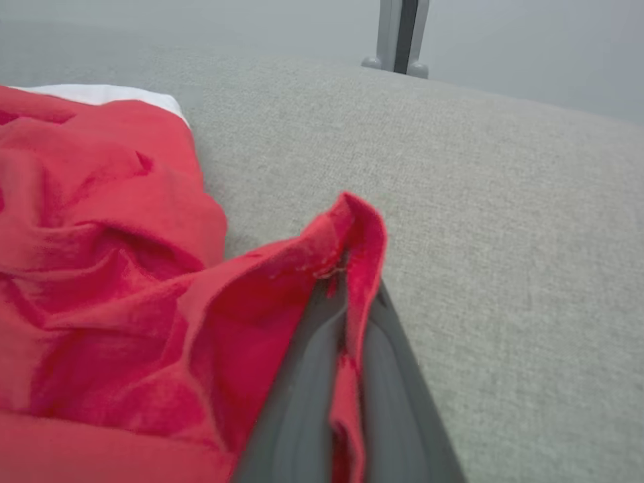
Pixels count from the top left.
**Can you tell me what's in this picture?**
A grey gripper is pinching the edge of a crumpled red cloth above a speckled grey surface, with a bit of white at the left and a metal post at the back.

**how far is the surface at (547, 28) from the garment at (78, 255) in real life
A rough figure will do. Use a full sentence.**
The vector from the garment at (78, 255) to the surface at (547, 28) has a length of 671 mm.

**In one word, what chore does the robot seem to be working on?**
Folding

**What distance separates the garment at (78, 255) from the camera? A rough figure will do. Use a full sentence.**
The garment at (78, 255) sits 127 mm from the camera.

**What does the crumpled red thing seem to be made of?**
Soft fabric

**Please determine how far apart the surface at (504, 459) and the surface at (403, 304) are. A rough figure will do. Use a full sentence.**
Taking depth into account, the surface at (504, 459) and the surface at (403, 304) are 65 mm apart.

